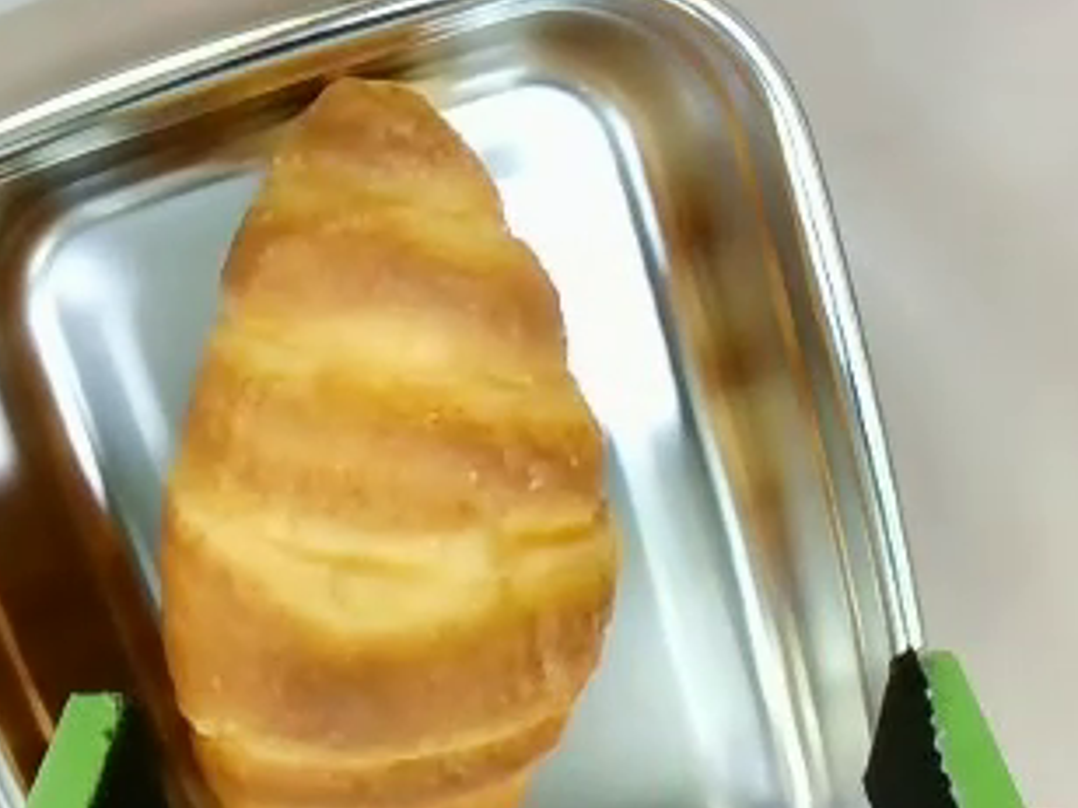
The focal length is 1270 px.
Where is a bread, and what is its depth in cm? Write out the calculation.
Location: (386, 564)
Edges: (169, 478), (615, 596)
Size in pixels = sqrt((615 - 169)^2 + (596 - 478)^2) = 461 px
Actual size ≈ 6.5 cm
Distance = focal length * actual size / size in pixels = 1270 * 6.5 / 461 = 17.9 cm
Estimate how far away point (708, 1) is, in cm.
14.1
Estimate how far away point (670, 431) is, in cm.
20.7
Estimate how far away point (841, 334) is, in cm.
15.1
